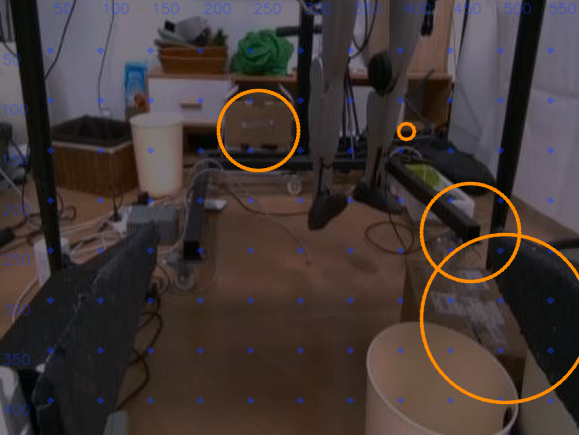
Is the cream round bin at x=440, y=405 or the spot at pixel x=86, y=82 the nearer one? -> The cream round bin at x=440, y=405.
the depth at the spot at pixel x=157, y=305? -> About 118.0 cm.
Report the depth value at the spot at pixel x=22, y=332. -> About 6.4 cm.
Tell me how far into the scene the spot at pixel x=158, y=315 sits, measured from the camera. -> About 114.6 cm.
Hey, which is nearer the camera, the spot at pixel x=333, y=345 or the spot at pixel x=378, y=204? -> The spot at pixel x=333, y=345.
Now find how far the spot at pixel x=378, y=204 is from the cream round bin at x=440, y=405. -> About 68.1 cm.
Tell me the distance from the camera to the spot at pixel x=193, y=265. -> About 121.9 cm.
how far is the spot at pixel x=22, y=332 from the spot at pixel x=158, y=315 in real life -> About 115.2 cm.
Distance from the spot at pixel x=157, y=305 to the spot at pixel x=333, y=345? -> About 53.5 cm.
